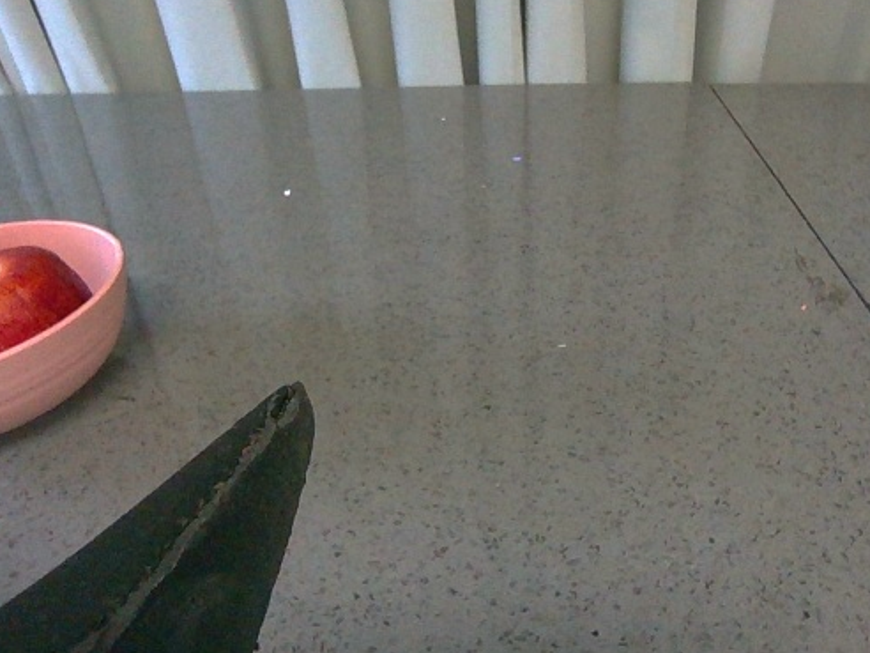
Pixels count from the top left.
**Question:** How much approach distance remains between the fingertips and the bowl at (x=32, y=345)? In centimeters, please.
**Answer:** ~13.9 cm

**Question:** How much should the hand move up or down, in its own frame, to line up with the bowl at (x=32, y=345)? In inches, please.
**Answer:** 4.0 in down

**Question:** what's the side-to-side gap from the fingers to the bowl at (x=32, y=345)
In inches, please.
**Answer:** 7.8 in to the left

